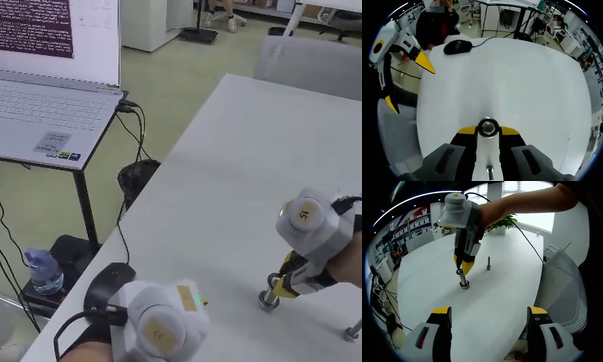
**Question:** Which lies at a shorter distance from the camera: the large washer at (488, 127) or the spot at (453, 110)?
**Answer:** the large washer at (488, 127)

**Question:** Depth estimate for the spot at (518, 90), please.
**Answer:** 21.2 cm

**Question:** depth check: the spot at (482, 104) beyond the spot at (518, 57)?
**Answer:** no

